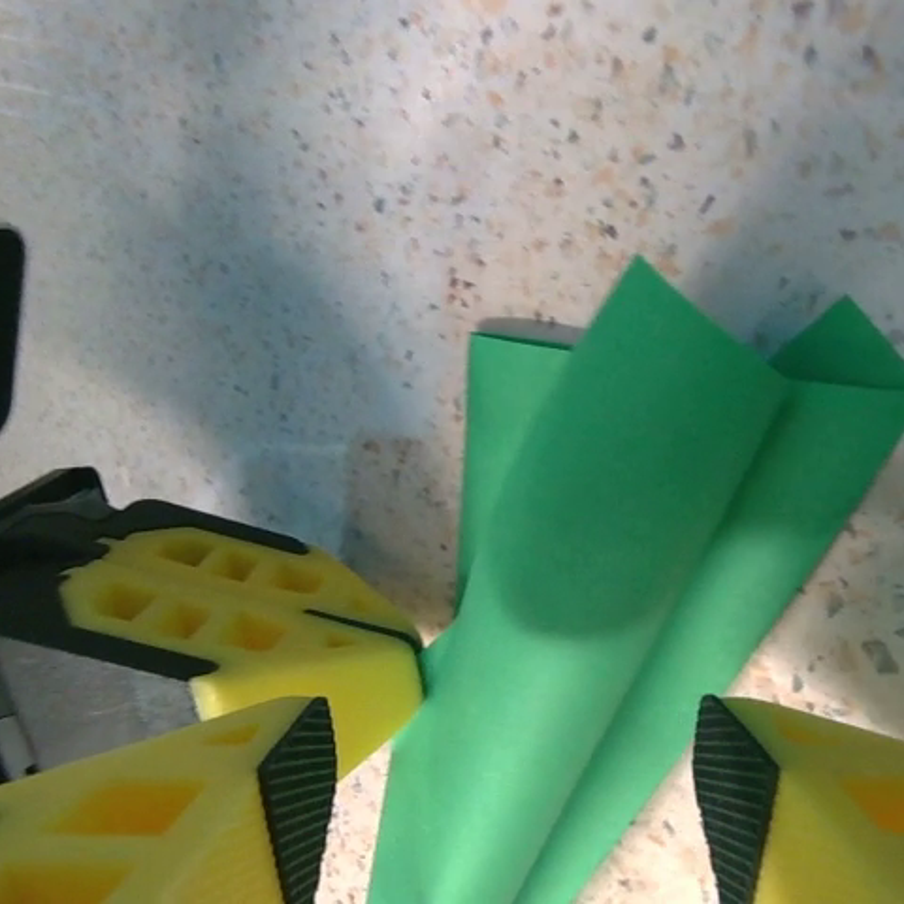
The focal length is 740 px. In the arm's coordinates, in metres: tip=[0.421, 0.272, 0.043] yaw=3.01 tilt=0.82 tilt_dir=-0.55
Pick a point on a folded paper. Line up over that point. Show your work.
Folded paper: pixel (633, 548)
Going straight down, the gripper lands at: (598, 687)
Gap right in the image: about 0.006 m
Gap up in the image: about 0.022 m
Image right, in the arm's axes = (cos(yaw), sin(yaw)) = (cos(3.01), sin(3.01)) = (-0.991, 0.131)
Image up, in the arm's axes = (-sin(yaw), cos(yaw)) = (-0.131, -0.991)
Move = gap right * image right + gap up * image up = 0.006 * (-0.991, 0.131) + 0.022 * (-0.131, -0.991) = (-0.009, -0.021) m
Goal = tip + move = (0.421, 0.272) + (-0.009, -0.021) = (0.412, 0.251) m
Length of the move = sqrt((-0.009)^2 + (-0.021)^2) = 0.023 m
Lined up to begin with (within 0.02 m)? 0.023 >= 0.02, so no
